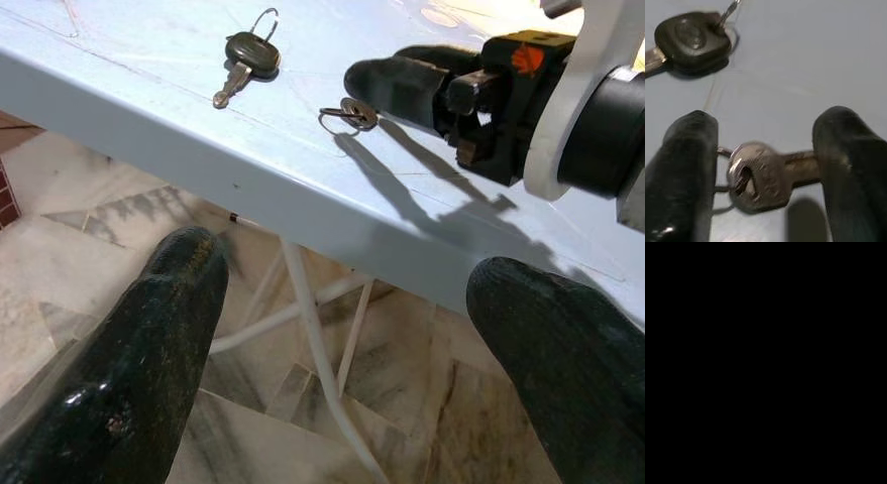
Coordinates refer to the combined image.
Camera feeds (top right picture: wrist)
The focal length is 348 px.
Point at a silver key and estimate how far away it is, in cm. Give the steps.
Location: (764, 174)
Opposite edges: (765, 144), (776, 209)
Apparent size = √((776 - 765)² + (209 - 144)²) = 66 px
Physical size ≈ 2.5 cm
Depth = focal length · physical size / apparent size = 348 · 2.5 / 66 = 13.2 cm
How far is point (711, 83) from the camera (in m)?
0.16
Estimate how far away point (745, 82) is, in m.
0.16
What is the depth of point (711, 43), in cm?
15.8
